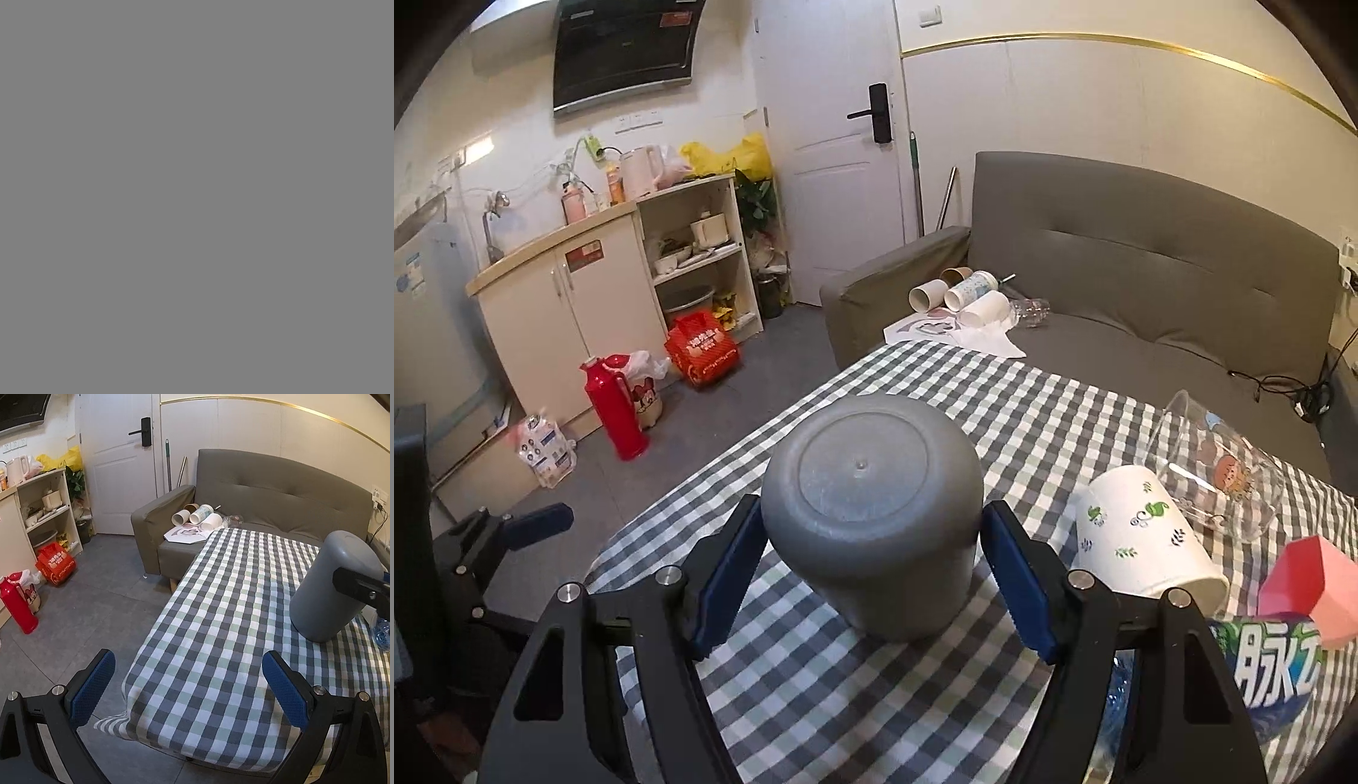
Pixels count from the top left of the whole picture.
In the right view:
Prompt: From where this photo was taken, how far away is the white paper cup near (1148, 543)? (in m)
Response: 0.111 meters or so.

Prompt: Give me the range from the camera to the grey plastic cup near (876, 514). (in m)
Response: It's about 0.088 meters away.

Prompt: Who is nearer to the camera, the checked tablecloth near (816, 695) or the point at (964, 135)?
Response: Looks like the checked tablecloth near (816, 695).

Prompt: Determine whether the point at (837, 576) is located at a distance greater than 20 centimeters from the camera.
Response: No.

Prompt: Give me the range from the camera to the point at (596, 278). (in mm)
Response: The point at (596, 278) sits about 1041 millimeters away.

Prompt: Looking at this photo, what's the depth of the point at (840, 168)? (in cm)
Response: 136.6 centimeters or so.

